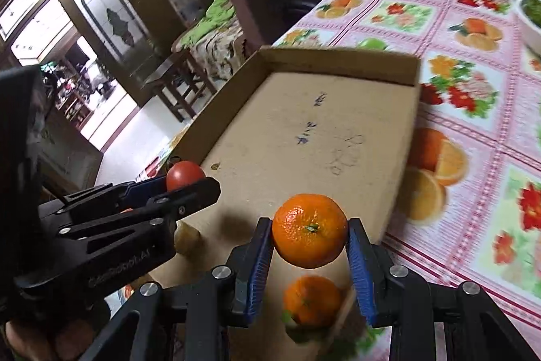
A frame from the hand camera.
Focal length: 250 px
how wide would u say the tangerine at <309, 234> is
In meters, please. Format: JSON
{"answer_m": 0.034}

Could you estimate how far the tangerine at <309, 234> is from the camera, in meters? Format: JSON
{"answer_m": 0.104}

